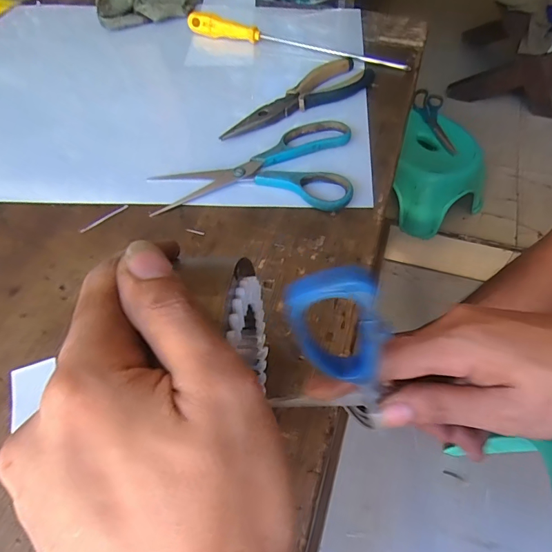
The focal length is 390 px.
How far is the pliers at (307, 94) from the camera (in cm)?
42.6
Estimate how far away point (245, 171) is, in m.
0.367
